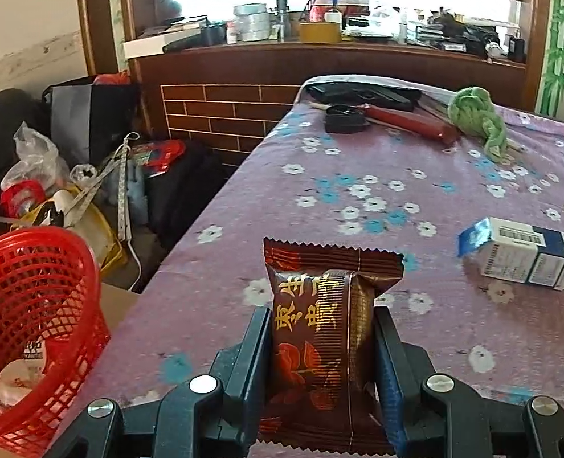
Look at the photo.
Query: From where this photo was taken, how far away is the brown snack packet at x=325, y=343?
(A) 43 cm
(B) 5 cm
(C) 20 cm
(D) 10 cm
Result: (D)
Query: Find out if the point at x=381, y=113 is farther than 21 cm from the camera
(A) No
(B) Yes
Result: (B)
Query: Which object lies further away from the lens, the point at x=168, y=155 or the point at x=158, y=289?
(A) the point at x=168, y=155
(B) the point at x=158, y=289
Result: (A)
